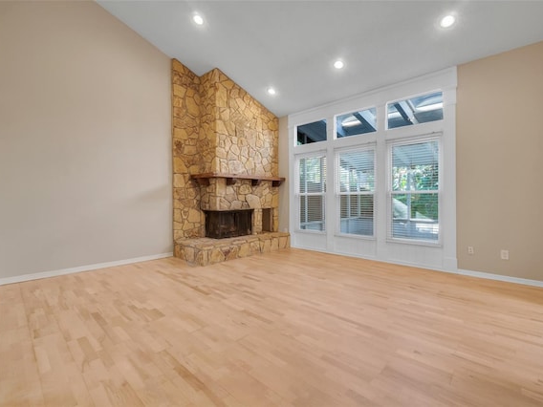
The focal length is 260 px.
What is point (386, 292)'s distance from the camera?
3015 millimetres

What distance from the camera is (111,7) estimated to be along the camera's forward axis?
4.24 m

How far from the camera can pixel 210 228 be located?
5287 millimetres

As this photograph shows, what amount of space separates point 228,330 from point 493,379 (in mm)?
1831

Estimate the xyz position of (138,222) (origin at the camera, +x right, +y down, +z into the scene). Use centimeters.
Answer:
(-231, 33, 466)

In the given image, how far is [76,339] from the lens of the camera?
7.00 ft

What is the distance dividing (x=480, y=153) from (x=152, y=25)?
5353 mm

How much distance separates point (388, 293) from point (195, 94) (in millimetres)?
4976

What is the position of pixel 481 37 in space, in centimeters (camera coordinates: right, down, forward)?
(261, -206, 318)

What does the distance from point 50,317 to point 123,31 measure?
4459 millimetres

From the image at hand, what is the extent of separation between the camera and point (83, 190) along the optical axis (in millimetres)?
4135

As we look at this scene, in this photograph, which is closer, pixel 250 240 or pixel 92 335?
pixel 92 335

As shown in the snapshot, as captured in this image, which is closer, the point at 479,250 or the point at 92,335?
the point at 92,335

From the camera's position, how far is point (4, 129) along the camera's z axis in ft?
11.7

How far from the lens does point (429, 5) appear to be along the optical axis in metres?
2.93

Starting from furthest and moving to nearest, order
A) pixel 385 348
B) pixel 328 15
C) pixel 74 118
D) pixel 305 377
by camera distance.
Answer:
pixel 74 118 > pixel 328 15 > pixel 385 348 > pixel 305 377

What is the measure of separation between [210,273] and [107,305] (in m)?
1.36

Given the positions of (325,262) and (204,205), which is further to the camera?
(204,205)

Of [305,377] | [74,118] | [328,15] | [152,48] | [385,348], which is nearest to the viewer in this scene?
[305,377]

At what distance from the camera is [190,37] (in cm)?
442

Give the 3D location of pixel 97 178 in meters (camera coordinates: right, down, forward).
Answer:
(-2.74, -0.40, 4.25)

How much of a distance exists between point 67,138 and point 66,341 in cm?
313

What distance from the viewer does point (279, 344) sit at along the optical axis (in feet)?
6.51
